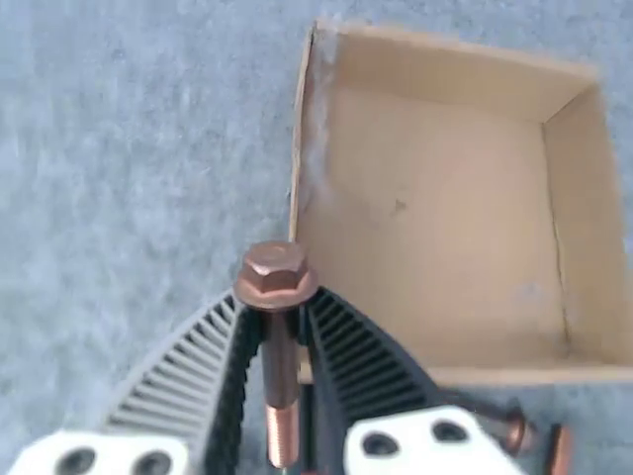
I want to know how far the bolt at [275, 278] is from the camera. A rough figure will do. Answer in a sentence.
The camera is 11 cm from the bolt at [275, 278].
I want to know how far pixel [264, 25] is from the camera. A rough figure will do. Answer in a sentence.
The camera is 30 cm from pixel [264, 25].
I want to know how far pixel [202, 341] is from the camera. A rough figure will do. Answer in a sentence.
The camera is 10 cm from pixel [202, 341].
